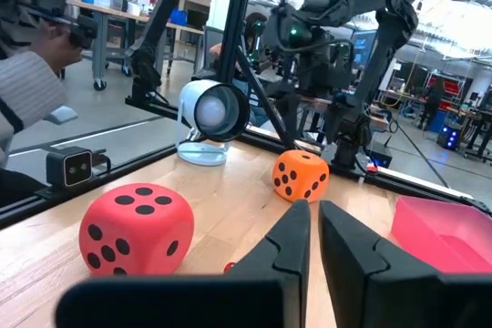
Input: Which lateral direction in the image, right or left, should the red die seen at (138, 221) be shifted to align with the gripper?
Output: Right.
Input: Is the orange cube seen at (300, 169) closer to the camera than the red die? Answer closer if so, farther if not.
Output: Farther.
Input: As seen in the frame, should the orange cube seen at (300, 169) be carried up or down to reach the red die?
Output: Down.
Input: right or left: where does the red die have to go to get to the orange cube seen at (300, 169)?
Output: Right.
